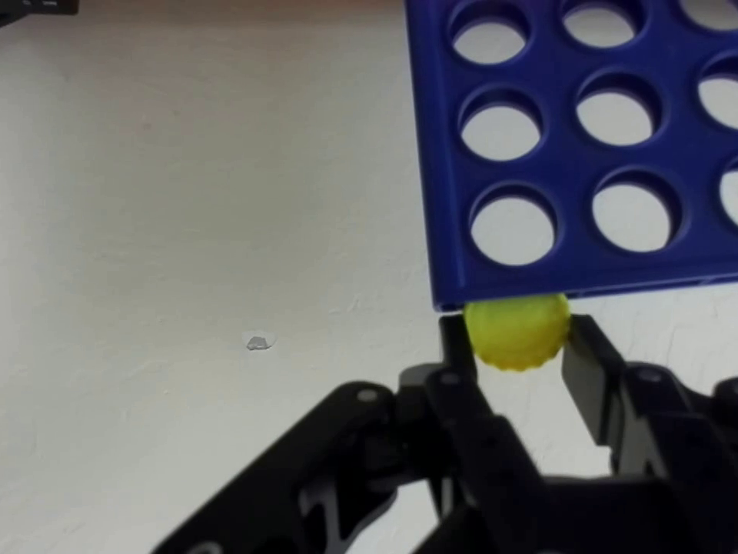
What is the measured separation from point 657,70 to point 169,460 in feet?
1.060

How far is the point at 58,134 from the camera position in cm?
38.2

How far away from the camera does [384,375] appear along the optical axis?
36.2cm

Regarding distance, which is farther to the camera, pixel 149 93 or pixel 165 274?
pixel 149 93

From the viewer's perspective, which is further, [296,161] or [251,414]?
[296,161]

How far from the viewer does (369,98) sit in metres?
0.401

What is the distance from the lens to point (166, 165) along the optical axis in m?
0.382

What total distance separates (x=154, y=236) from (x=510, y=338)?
0.926 feet

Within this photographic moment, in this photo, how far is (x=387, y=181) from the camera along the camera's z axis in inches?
15.32

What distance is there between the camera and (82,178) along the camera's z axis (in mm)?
377

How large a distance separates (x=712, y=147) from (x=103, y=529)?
0.359 m

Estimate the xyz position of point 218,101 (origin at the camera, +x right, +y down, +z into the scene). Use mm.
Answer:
(-101, -119, 394)

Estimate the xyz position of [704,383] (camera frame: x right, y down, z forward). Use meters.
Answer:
(0.232, 0.074, 0.371)

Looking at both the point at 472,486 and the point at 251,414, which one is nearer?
the point at 472,486

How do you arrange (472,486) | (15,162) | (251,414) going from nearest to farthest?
(472,486), (251,414), (15,162)

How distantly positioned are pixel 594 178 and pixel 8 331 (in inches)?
13.67

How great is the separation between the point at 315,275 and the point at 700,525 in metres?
0.314

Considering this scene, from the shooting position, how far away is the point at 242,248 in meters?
0.374

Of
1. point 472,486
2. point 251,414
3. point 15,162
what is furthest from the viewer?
point 15,162

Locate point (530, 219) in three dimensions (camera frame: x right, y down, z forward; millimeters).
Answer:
(113, -40, 388)

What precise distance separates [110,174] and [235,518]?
1.120ft

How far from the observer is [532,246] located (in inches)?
15.15

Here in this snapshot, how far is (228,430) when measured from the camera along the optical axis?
35.1 centimetres
